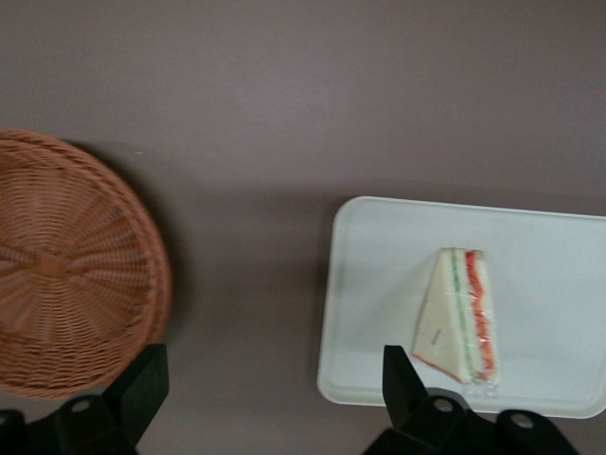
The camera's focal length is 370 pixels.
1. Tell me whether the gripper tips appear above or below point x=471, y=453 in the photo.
above
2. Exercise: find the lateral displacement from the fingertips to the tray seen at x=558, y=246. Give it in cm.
right: 30.8 centimetres
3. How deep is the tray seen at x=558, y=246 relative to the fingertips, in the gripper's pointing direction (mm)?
263 millimetres
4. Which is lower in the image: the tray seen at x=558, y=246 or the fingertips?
the fingertips
